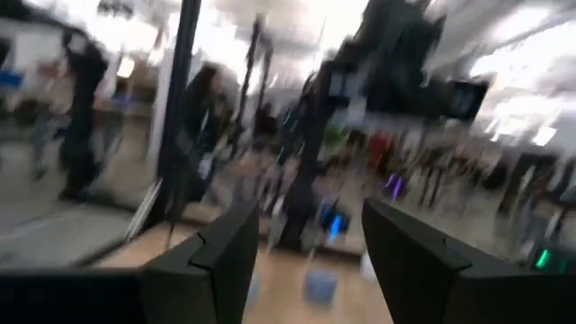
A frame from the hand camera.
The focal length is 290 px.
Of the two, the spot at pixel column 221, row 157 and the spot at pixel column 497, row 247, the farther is the spot at pixel column 497, row 247.
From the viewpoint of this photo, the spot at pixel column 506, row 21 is 3.3 meters away.
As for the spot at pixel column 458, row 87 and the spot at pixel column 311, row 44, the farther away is the spot at pixel column 311, row 44.
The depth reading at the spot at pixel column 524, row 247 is 3.5 meters.
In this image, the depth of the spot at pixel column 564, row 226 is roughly 3.0 meters.
